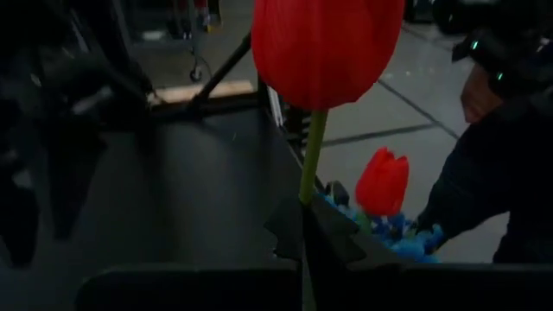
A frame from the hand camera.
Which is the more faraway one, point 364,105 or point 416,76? point 416,76
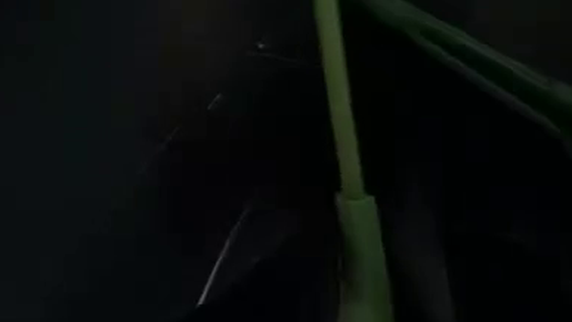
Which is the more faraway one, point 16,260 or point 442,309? point 16,260
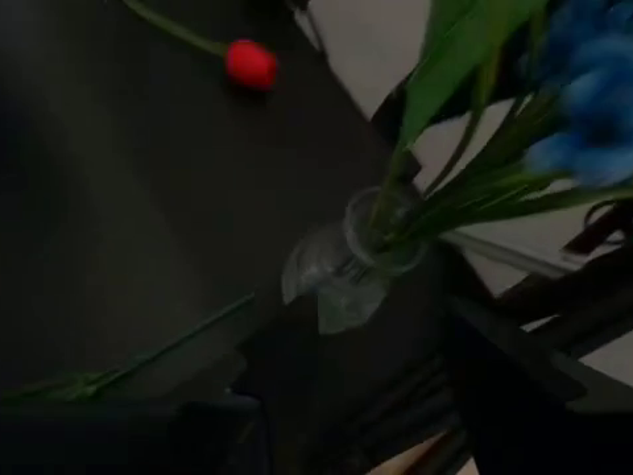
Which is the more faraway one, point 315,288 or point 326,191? point 326,191
